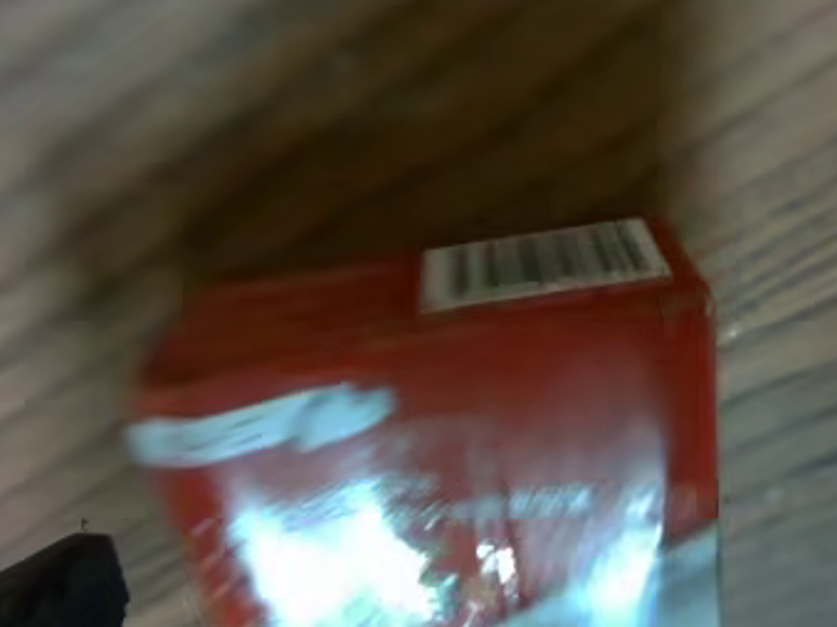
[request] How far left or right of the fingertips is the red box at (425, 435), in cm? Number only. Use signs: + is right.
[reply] -0.7
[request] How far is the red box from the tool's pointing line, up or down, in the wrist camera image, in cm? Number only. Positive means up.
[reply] 1.9
